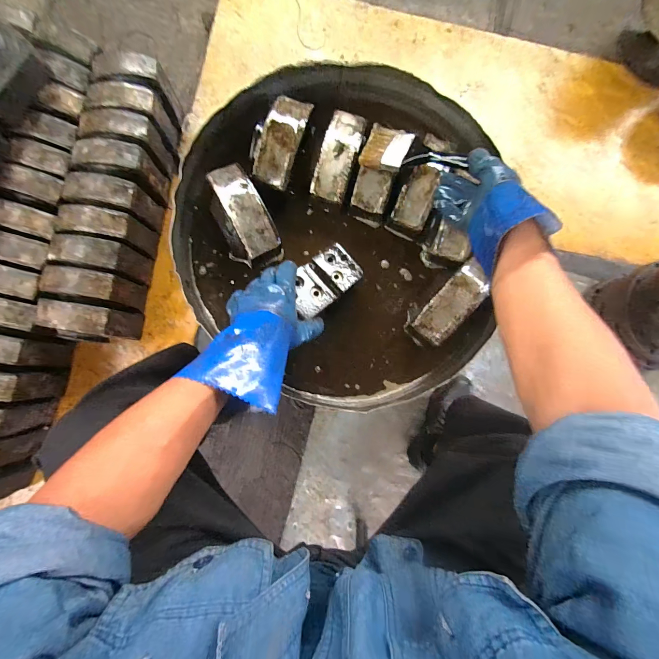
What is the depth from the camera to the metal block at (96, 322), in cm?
77.4
